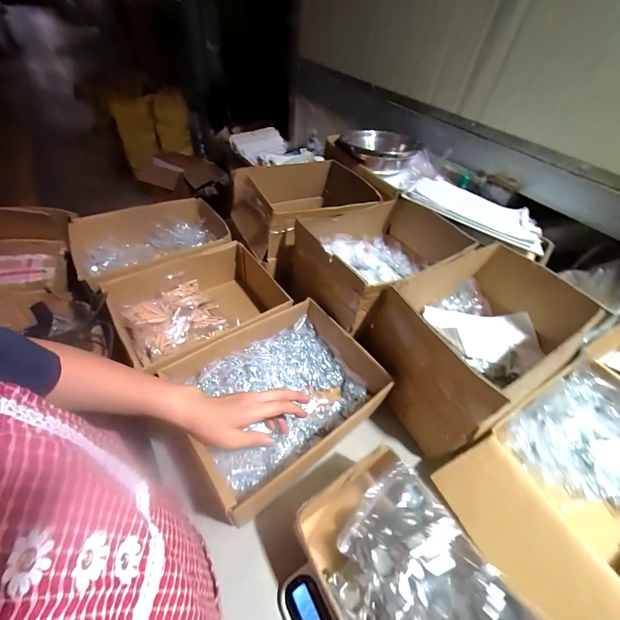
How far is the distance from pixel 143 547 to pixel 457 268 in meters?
0.594

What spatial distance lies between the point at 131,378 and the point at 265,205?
437mm

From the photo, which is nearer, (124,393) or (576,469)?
(124,393)

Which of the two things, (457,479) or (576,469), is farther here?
(576,469)

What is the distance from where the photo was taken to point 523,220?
2.360 ft

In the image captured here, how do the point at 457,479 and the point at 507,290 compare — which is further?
the point at 507,290

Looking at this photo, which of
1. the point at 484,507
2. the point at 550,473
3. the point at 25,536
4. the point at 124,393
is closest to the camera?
the point at 25,536

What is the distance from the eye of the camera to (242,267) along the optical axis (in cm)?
73.8

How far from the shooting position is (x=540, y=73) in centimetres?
64.3

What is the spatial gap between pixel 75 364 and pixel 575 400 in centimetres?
80.5

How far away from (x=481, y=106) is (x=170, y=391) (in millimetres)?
986

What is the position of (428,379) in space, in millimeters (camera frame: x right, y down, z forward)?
(194, 113, 469)

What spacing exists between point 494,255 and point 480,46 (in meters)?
0.532

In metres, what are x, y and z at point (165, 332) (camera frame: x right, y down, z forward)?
(-0.287, 0.044, 0.567)

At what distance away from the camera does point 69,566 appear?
17.6 cm

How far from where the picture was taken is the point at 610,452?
0.503 meters

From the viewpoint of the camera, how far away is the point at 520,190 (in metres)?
0.746

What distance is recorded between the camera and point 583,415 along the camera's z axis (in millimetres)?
523

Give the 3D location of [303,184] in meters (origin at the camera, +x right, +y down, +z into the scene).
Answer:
(-0.018, -0.359, 0.820)

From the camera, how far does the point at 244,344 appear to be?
53.9cm

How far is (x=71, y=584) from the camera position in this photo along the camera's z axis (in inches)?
6.86

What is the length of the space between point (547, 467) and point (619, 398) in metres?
0.189

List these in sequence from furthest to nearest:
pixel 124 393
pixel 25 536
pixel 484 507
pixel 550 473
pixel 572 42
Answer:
pixel 572 42 → pixel 550 473 → pixel 484 507 → pixel 124 393 → pixel 25 536
